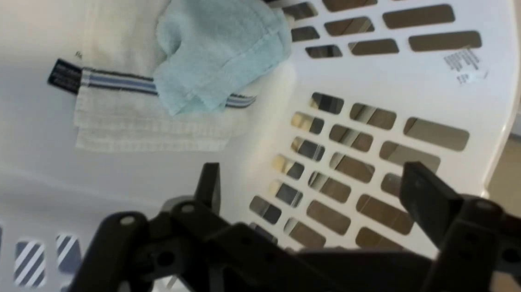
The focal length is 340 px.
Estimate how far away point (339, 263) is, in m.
0.091
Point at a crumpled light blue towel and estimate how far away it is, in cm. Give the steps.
Location: (224, 40)
Endpoints: (154, 84), (261, 0)
Apparent size = √((261 − 154)² + (84 − 0)²) = 136 px
True size ≈ 13.7 cm
Distance from the camera = focal length × true size ÷ apparent size = 340 × 13.7 ÷ 136 = 34.2 cm
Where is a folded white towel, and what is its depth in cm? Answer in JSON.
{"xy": [118, 110], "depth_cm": 34.5}
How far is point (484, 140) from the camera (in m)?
0.333
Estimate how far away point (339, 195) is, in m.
0.425
